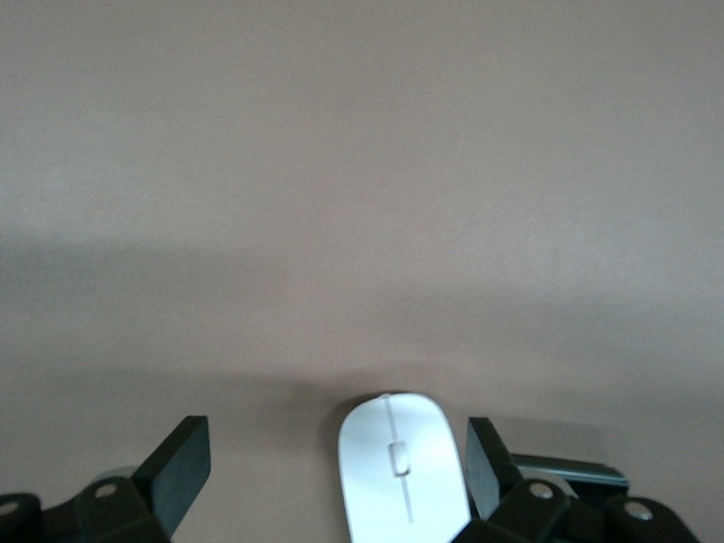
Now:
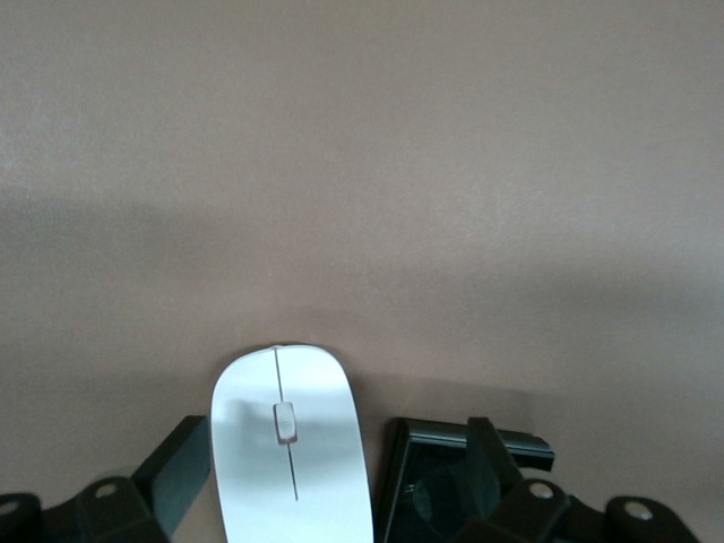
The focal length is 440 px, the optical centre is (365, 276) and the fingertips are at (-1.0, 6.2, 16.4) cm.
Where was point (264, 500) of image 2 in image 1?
[384, 524]
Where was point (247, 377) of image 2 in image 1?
[366, 421]
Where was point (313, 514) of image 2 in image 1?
[425, 535]
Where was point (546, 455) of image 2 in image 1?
[620, 483]
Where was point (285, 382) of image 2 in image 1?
[398, 425]
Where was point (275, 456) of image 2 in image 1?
[392, 487]
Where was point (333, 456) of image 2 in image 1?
[439, 487]
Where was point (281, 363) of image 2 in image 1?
[392, 409]
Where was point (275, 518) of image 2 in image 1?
[393, 537]
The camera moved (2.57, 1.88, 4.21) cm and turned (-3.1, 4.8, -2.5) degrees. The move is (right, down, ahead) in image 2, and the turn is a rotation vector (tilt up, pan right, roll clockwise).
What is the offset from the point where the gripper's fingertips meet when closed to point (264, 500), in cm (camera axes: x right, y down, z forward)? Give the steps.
In image 1: (384, 524)
Lens distortion: small
Corrected for the turn = (384, 524) rotated by (3.1, -4.8, 2.5) degrees = (337, 494)
Disparity in x = 337 − 264 = 73 px
Pixels from centre = 337 − 365 = -28 px
Depth = (focal length × move right − pixels from centre × move ahead) / disparity = (440 × 2.57 − (-28) × 4.21) / 73 = (1130.8 − (-117.88)) / 73 = 1248.68 / 73 = 17.1 cm
Right of the camera = (x − centre x) × depth / focal length = (264 − 365) × 17.1 / 440 = -3.9 cm
Down from the camera = (y − centre y) × depth / focal length = (500 − 276) × 17.1 / 440 = 8.7 cm
From the fingertips = (right, down, depth) − fingertips = (-3.9, 8.7, 17.1) − (-1.0, 6.2, 16.4) = (-2.9, 2.5, 0.7) cm
Is that point where the fingertips would close? no
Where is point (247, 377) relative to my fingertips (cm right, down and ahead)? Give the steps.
In image 1: (366, 421)
Lens distortion: small
Corrected for the turn = (366, 421) rotated by (3.1, -4.8, 2.5) degrees = (324, 395)
Disparity in x = 324 − 247 = 77 px
Pixels from centre = 324 − 365 = -41 px
Depth = (focal length × move right − pixels from centre × move ahead) / disparity = (440 × 2.57 − (-41) × 4.21) / 77 = (1130.8 − (-172.61)) / 77 = 1303.41 / 77 = 16.9 cm
Right of the camera = (x − centre x) × depth / focal length = (247 − 365) × 16.9 / 440 = -4.5 cm
Down from the camera = (y − centre y) × depth / focal length = (377 − 276) × 16.9 / 440 = 3.9 cm
From the fingertips = (right, down, depth) − fingertips = (-4.5, 3.9, 16.9) − (-1.0, 6.2, 16.4) = (-3.5, -2.3, 0.5) cm
Is that point where the fingertips would close? no
